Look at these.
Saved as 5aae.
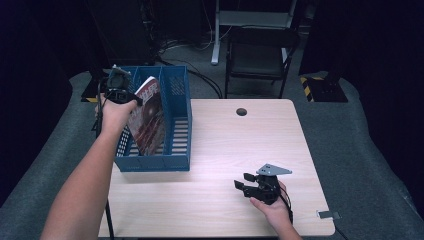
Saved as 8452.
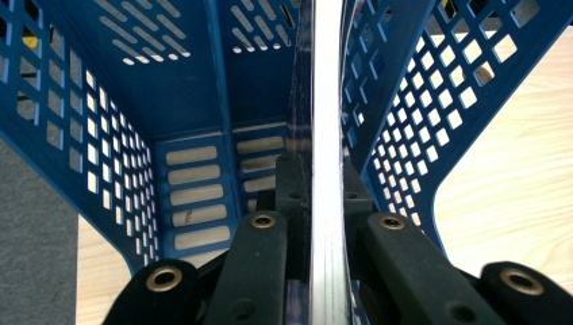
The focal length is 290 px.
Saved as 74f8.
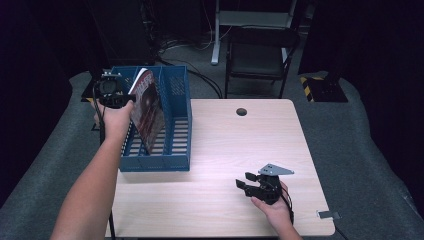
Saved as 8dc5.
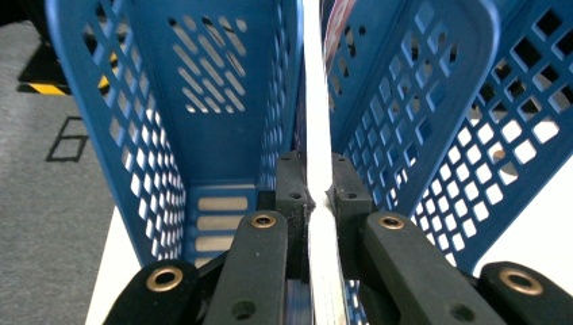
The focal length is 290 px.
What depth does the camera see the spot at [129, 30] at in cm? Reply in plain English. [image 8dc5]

Roughly 15.9 centimetres.

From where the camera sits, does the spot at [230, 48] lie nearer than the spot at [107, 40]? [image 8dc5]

no

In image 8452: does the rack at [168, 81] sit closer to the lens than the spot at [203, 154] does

yes

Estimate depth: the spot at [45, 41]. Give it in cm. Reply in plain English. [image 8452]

Approximately 14.6 centimetres.

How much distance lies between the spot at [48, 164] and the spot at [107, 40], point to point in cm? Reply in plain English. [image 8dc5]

Straight line: 116.3 centimetres.

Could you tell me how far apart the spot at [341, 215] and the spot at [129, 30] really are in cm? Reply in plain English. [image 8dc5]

Looks like 15.5 centimetres.

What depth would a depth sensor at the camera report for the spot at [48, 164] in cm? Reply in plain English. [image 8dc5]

Close to 101.7 centimetres.

